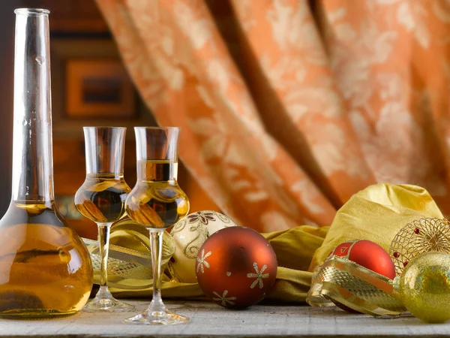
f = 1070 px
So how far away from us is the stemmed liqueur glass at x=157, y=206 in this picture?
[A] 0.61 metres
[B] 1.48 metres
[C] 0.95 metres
[C]
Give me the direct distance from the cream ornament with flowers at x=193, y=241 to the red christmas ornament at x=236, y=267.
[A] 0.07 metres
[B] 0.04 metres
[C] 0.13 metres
[C]
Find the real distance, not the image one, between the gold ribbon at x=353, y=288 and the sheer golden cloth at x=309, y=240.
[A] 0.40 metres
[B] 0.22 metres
[B]
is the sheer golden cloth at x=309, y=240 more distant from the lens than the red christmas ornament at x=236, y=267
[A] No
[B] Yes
[B]
